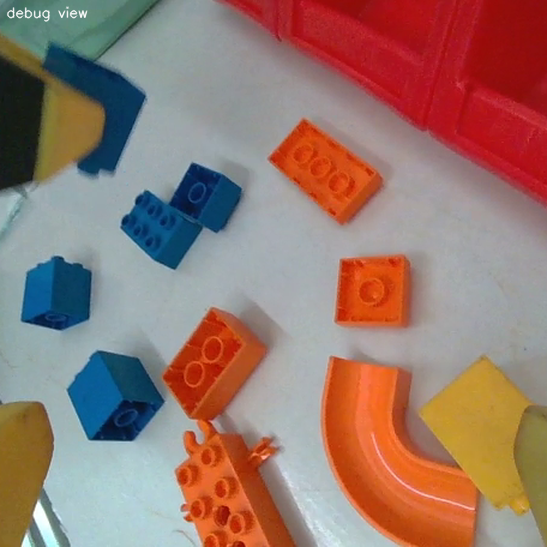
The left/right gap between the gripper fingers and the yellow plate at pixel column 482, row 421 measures 2.7 inches right.
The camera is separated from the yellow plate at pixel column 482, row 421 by 6.2 inches.
